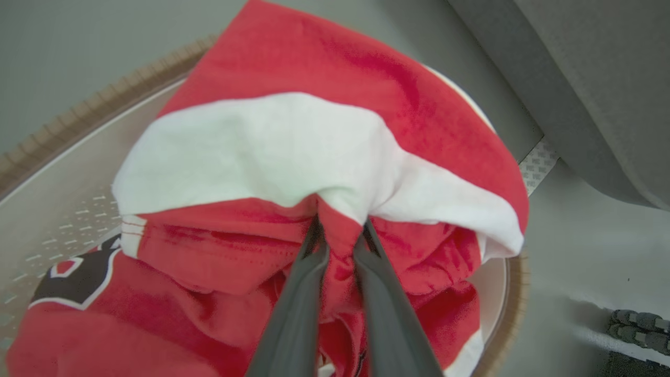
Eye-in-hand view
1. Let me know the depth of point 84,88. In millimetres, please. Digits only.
231
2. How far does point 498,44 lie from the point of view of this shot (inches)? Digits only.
11.1
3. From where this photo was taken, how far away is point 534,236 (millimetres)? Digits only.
314
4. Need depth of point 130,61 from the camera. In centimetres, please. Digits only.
24.2
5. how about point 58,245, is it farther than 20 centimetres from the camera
No.
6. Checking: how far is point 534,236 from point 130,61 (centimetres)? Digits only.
49.3
